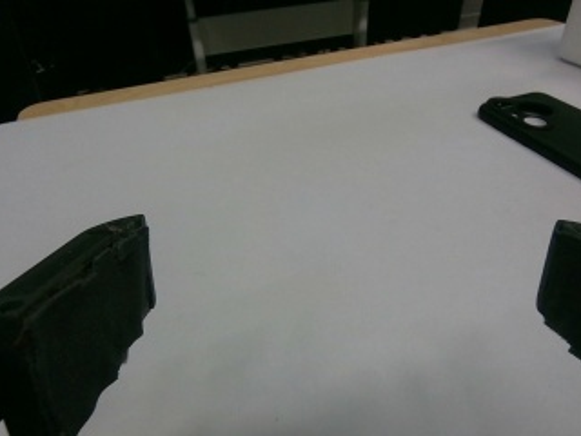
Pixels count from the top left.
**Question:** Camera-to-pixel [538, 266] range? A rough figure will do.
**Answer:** 8 inches.

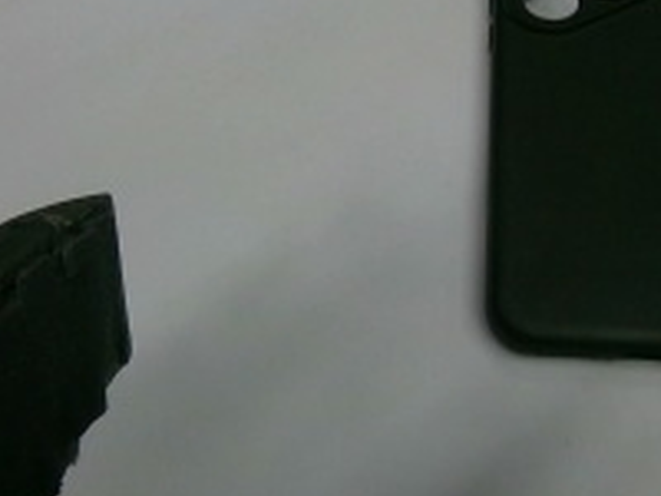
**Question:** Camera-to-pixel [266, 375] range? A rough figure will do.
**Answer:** 7 inches.

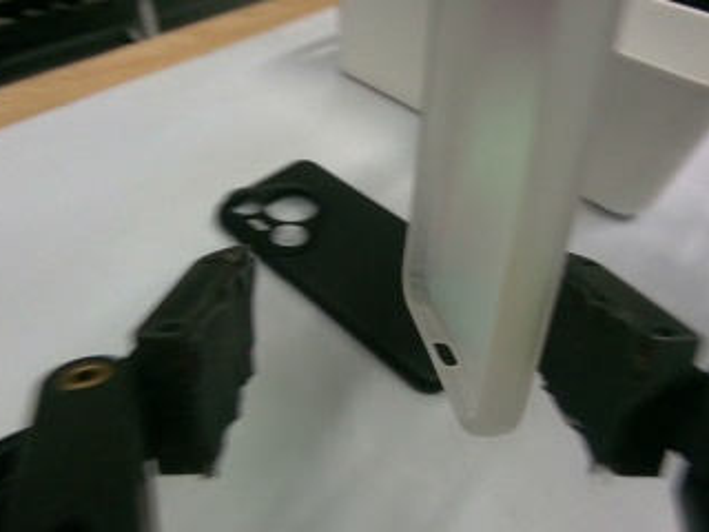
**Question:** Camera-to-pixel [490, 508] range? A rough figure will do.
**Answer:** 7 inches.

